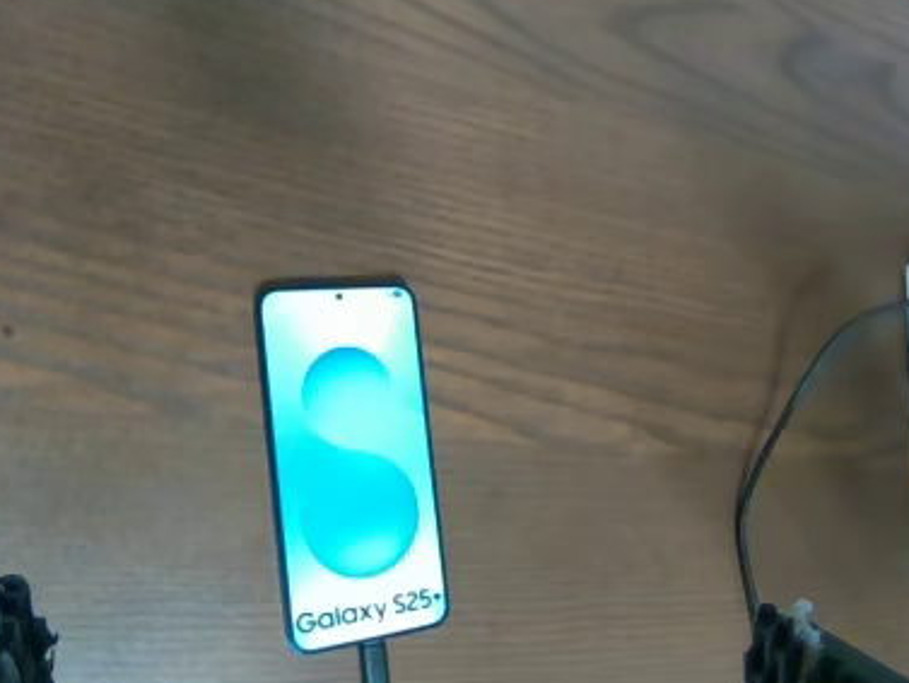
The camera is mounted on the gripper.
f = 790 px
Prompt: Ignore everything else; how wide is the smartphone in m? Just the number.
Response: 0.073

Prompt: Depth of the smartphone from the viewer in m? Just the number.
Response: 0.346

